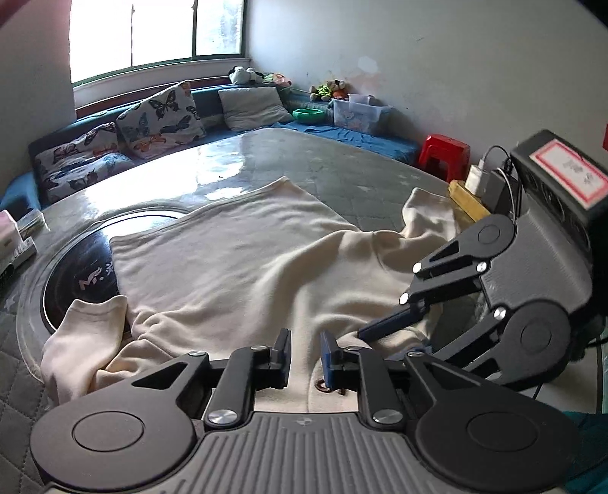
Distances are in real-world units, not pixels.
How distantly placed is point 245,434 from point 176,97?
7.382ft

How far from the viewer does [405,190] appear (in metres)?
0.487

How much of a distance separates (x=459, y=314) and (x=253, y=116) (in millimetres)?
2346

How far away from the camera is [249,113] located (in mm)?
2109

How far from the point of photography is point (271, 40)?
235.4 centimetres

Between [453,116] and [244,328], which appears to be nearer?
[244,328]

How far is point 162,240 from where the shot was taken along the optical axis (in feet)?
1.066

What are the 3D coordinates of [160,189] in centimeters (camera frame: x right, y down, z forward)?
(-25.9, -13.9, 44.4)

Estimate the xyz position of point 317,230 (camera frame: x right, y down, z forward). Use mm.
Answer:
(14, -46, 348)

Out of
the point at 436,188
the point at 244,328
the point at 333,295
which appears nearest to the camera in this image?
the point at 244,328

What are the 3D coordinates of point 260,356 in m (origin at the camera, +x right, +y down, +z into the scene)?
(-0.017, 0.034, 0.103)

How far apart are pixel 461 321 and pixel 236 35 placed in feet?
12.192

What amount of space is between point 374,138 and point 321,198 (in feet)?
5.941

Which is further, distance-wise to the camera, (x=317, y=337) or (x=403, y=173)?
(x=403, y=173)

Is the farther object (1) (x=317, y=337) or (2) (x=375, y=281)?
(2) (x=375, y=281)

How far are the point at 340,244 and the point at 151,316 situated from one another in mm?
213

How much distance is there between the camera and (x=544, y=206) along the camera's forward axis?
0.125 meters

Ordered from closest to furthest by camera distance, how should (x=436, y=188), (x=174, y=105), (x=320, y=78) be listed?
(x=436, y=188), (x=174, y=105), (x=320, y=78)

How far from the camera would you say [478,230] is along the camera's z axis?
185 millimetres

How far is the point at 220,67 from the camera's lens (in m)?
2.461

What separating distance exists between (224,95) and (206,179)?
203.1 centimetres

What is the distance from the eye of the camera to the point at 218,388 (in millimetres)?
75

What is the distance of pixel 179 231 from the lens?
339 mm
